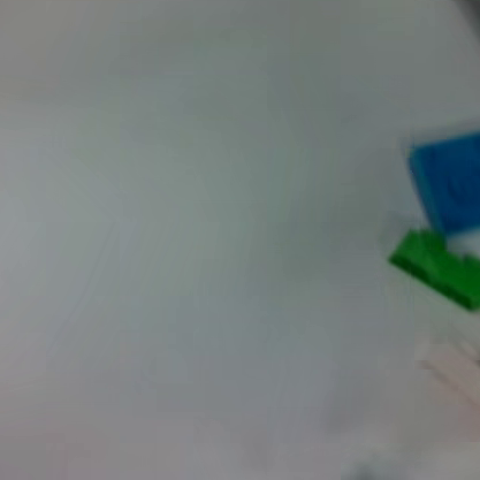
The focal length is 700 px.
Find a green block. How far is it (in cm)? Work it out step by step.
Position in the image: (446, 268)
Opposite edges: (434, 289), (456, 253)
Apparent size = √((456 - 434)² + (289 - 253)²) = 42 px
Actual size ≈ 1.4 cm
Depth = focal length × actual size / apparent size = 700 × 1.4 / 42 = 23.3 cm
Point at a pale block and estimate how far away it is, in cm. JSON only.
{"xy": [475, 378], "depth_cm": 22.2}
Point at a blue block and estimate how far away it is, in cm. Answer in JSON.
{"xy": [472, 182], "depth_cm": 23.5}
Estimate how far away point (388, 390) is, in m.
0.228
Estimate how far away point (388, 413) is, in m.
0.226
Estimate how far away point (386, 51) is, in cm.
26.2
